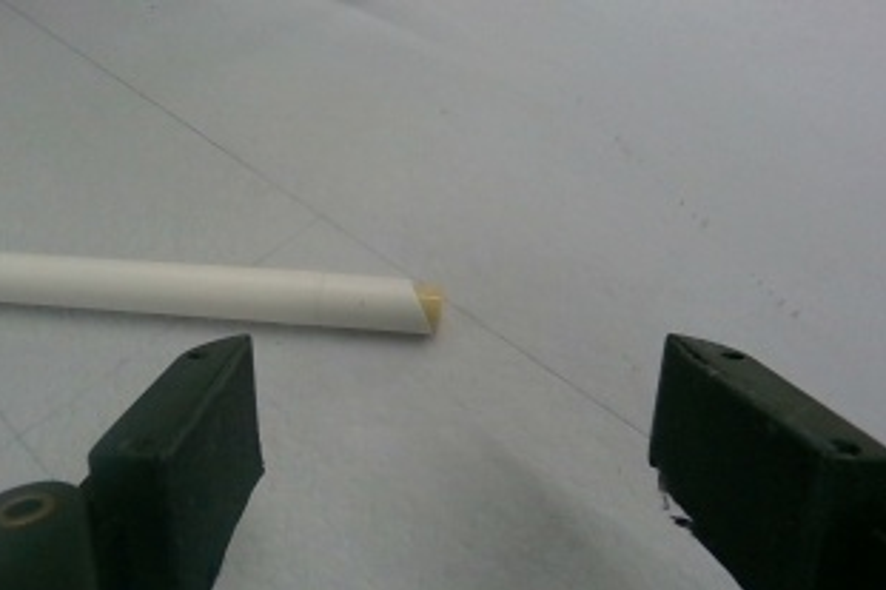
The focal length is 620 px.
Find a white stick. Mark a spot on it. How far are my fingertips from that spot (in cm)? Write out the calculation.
Where the fingertips would meet: pixel (449, 377), depth ≈ 11.2 cm
White stick: pixel (303, 297), depth ≈ 14.7 cm
Ahead = object depth - fingertip depth = 14.7 - 11.2 = 3.5 cm
Right of the fingertips ≈ -3.2 cm
Down from the fingertips ≈ -1.7 cm
Total distance = sqrt(ahead^2 + right^2 + down^2) = sqrt(3.5^2 + (-3.2)^2 + (-1.7)^2) = 5.0 cm
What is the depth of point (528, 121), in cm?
20.4
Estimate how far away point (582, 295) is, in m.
0.163
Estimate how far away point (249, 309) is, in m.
0.149
